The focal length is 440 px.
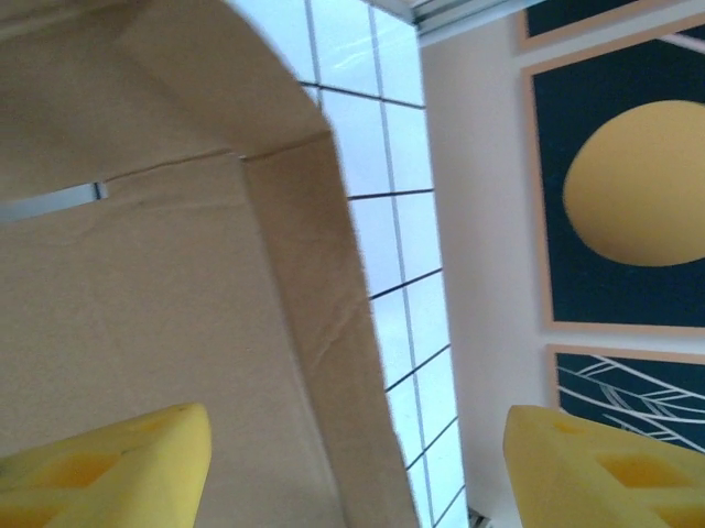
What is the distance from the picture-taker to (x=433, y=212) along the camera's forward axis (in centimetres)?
54.0

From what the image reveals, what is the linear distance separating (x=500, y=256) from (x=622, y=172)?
0.552 feet

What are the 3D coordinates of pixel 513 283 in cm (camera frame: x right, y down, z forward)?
(21.4, 2.2, 56.9)

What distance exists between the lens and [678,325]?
475 millimetres

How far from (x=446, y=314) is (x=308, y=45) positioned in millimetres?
356

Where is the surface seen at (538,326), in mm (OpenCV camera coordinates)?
(243, 77, 561)

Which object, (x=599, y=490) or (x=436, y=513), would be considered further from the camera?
(x=436, y=513)

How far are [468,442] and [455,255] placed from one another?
272 millimetres

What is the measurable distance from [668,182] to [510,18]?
26.2 centimetres

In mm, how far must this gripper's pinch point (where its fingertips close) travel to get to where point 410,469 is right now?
441

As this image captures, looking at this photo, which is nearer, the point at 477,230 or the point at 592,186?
the point at 592,186

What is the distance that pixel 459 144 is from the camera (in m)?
0.58

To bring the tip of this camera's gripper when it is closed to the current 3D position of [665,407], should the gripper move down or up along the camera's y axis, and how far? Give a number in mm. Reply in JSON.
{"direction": "down", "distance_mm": 128}

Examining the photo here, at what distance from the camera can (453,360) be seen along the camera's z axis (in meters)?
0.63

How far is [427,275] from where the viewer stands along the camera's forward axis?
52.7 cm

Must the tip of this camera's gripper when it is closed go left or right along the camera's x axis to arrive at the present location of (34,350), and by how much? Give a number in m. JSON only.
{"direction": "left", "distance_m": 0.157}

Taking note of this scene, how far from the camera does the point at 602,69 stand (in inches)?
18.79

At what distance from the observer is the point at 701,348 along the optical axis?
467 mm

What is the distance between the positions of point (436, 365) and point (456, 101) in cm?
34.5

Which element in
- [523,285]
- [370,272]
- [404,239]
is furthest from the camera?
[523,285]

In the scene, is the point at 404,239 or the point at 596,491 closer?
the point at 596,491

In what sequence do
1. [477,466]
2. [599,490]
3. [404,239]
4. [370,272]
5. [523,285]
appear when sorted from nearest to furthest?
[599,490], [370,272], [404,239], [523,285], [477,466]

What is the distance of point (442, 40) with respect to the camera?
1.875 ft

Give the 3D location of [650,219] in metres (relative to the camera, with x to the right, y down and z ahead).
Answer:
(0.330, -0.052, 0.475)

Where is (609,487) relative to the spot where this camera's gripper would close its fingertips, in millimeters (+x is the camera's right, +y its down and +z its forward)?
(35, -3, -33)

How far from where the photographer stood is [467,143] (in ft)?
1.89

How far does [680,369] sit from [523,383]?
0.570 ft
